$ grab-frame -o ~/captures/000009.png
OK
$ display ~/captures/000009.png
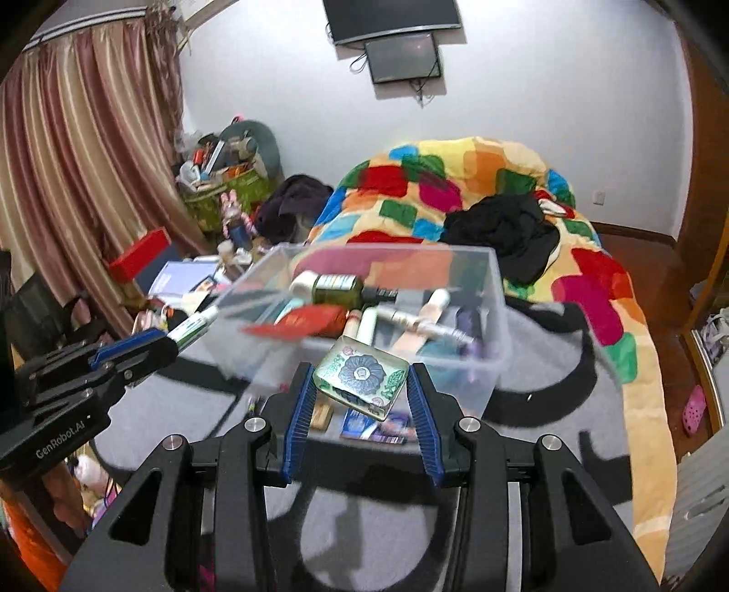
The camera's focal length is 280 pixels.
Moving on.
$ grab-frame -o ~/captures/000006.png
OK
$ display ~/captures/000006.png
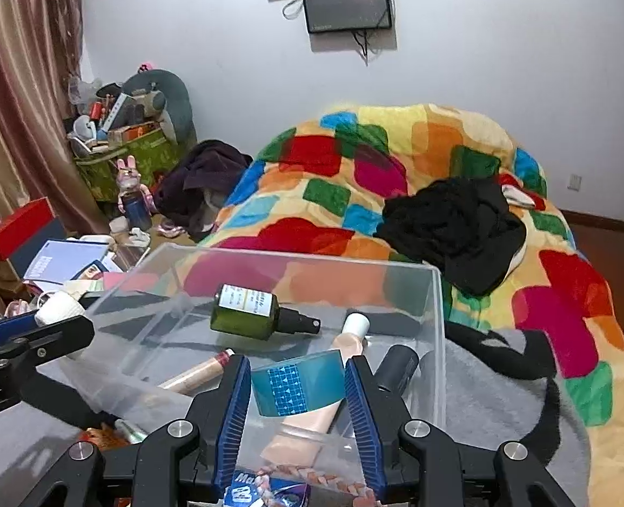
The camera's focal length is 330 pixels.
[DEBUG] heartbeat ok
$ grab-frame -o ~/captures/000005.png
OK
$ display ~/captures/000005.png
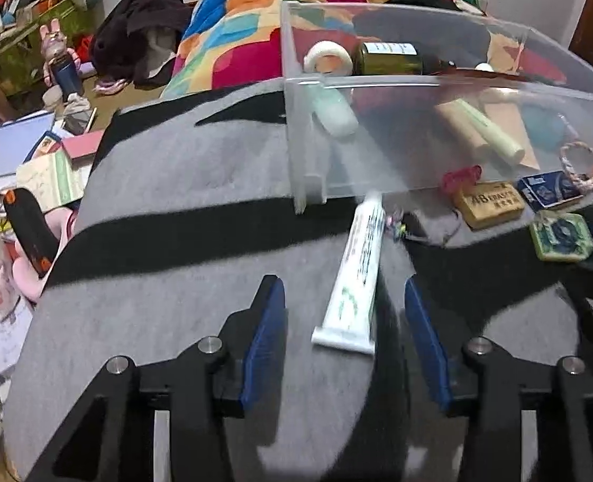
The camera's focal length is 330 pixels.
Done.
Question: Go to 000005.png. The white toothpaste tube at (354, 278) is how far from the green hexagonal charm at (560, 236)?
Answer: 117 millimetres.

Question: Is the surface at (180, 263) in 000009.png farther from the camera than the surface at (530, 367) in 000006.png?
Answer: Yep.

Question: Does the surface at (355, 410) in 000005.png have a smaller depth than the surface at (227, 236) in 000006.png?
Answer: Yep.

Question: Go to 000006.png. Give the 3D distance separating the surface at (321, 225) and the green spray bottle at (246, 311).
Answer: 418 millimetres.

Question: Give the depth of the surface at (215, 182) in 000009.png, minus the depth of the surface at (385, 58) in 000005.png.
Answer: 1330 millimetres.

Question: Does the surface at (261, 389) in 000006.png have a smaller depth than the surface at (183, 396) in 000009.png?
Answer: Yep.

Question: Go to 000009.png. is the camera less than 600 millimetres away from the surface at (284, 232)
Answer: Nope.

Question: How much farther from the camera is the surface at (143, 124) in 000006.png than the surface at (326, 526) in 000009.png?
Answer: 1443 millimetres.

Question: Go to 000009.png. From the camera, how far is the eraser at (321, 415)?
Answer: 211 millimetres.

